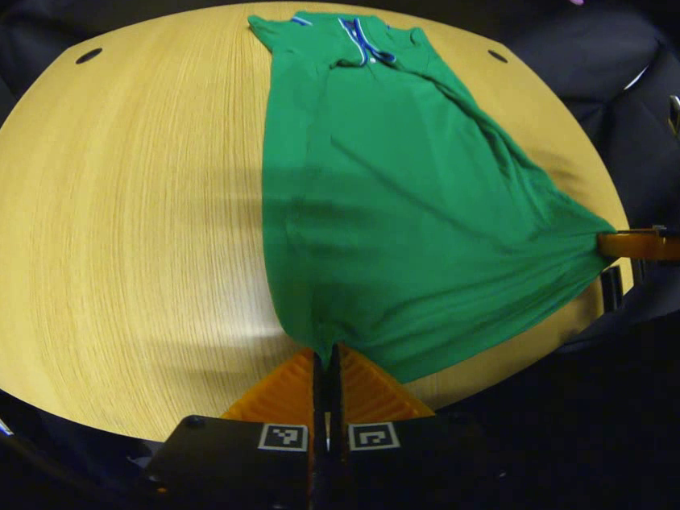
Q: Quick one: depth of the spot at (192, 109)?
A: 16.3 cm.
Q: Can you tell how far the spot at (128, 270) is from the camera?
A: 14.0 cm.
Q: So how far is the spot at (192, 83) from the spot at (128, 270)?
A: 20.5 cm.
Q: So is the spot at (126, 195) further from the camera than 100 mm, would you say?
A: Yes.
